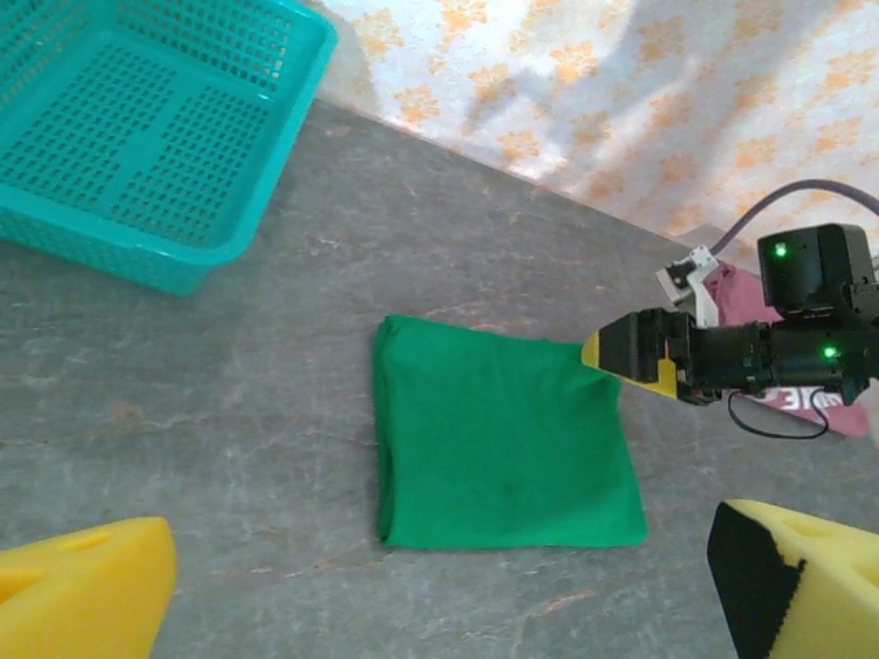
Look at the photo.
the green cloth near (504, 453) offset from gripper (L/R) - Right: 5.9 cm
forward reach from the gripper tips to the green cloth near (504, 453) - 32.5 cm
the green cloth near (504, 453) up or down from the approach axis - Down
